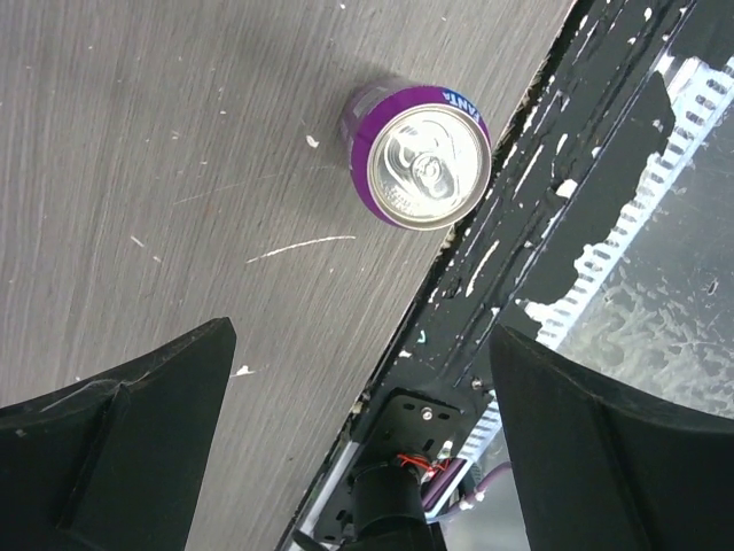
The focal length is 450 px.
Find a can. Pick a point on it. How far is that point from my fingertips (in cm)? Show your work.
Where the fingertips would meet: pixel (360, 328), depth ≈ 14.9 cm
Can: pixel (416, 138), depth ≈ 18.5 cm
Ahead = object depth - fingertip depth = 18.5 - 14.9 = 3.6 cm
Right of the fingertips ≈ 2.3 cm
Down from the fingertips ≈ -7.4 cm
Straight-line distance = √(ahead² + right² + down²) = √(3.6² + 2.3² + (-7.4)²) = 8.5 cm
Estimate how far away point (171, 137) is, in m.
0.280
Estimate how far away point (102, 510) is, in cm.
7.6
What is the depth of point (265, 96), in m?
0.276
